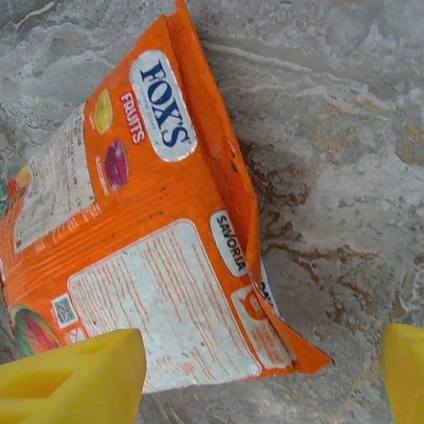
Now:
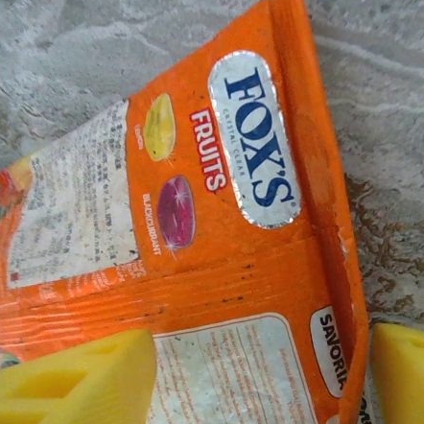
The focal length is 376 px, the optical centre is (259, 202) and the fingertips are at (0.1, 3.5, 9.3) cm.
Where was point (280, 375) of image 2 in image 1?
[194, 264]
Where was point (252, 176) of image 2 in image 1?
[161, 128]
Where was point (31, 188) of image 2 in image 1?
[30, 184]
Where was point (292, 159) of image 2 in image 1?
[187, 113]
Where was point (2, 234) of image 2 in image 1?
[10, 218]
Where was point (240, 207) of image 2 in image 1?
[155, 150]
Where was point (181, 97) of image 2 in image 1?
[114, 88]
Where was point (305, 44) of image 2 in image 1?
[191, 41]
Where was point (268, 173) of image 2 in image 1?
[171, 124]
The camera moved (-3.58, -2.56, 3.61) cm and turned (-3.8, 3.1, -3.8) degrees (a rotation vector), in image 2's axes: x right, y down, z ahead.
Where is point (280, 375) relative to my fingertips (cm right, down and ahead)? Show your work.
In image 1: (194, 264)
Lens distortion: small
With the camera's turn undone = (194, 264) rotated by (3.8, -3.1, 3.8) degrees = (170, 234)
Parallax in y = 234 - 375 = -141 px
Pixels from centre = 234 - 202 = 32 px
Depth = (focal length * move down - pixels from centre * move ahead) / parallax = (376 * (-2.56) - 32 * 3.61) / (-141) = (-962.56 - 115.52) / (-141) = -1078.08 / (-141) = 7.6 cm
Right of the camera = (x - centre x) * depth / focal length = (280 - 259) * 7.6 / 376 = 0.4 cm
Down from the camera = (y - centre y) * depth / focal length = (375 - 202) * 7.6 / 376 = 3.5 cm
Offset = (right, down, depth) - fingertips = (0.4, 3.5, 7.6) - (0.1, 3.5, 9.3) = (0.3, 0.0, -1.7) cm
If I closed now, would that point be between the fingertips? yes
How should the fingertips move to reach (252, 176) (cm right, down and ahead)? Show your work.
In image 1: (161, 128)
Lens distortion: small
With the camera's turn undone = (161, 128) rotated by (3.8, -3.1, 3.8) degrees = (143, 93)
Parallax in x = 143 - 252 = -109 px
Pixels from centre = 143 - 259 = -116 px
Depth = (focal length * move right - pixels from centre * move ahead) / parallax = (376 * (-3.58) - (-116) * 3.61) / (-109) = (-1346.08 - (-418.76)) / (-109) = -927.32 / (-109) = 8.5 cm
Right of the camera = (x - centre x) * depth / focal length = (252 - 259) * 8.5 / 376 = -0.2 cm
Down from the camera = (y - centre y) * depth / focal length = (176 - 202) * 8.5 / 376 = -0.6 cm
Offset = (right, down, depth) - fingertips = (-0.2, -0.6, 8.5) - (0.1, 3.5, 9.3) = (-0.3, -4.1, -0.8) cm
If I closed now, would that point be between the fingertips? no
